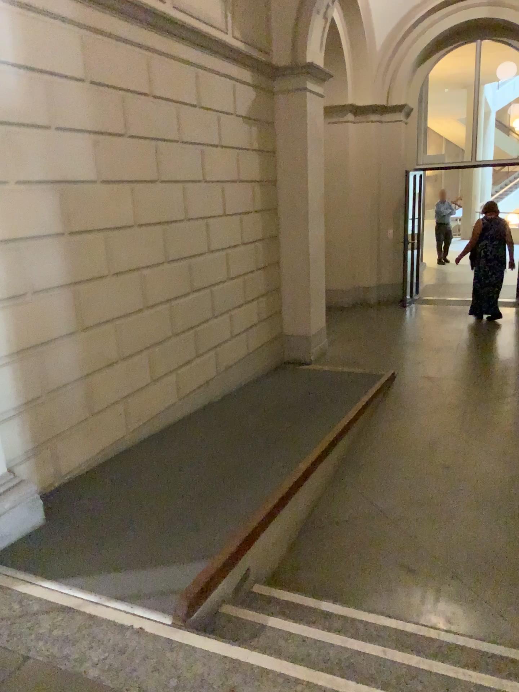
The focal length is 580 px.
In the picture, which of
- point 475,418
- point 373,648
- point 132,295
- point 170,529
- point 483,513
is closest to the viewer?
point 373,648

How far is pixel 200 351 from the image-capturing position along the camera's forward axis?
477 centimetres

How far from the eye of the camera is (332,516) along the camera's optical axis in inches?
138

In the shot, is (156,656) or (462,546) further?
(462,546)

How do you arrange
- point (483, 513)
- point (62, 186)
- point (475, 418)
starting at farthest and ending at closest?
point (475, 418) → point (483, 513) → point (62, 186)

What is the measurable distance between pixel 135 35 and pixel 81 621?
3.42 metres

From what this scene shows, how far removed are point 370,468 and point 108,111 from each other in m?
2.91

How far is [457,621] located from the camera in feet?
8.35

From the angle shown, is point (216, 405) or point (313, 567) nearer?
point (313, 567)

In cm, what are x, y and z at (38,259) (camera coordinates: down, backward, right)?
(-45, -305, -118)

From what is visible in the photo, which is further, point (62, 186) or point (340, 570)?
point (62, 186)

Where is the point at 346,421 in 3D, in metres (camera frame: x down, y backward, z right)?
(0.58, -4.29, 0.64)

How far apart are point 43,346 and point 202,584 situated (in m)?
1.59

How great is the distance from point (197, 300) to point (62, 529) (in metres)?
2.29

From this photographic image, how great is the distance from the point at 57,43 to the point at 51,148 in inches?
22.6

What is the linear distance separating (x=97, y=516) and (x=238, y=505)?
0.72 m

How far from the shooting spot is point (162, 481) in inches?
133

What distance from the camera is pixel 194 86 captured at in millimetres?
4453

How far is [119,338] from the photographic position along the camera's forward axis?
12.3ft

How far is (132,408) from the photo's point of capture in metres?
3.96

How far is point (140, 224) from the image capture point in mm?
3902

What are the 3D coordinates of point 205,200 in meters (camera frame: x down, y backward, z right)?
(-1.17, -4.68, -0.45)

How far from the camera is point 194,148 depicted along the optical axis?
4504mm
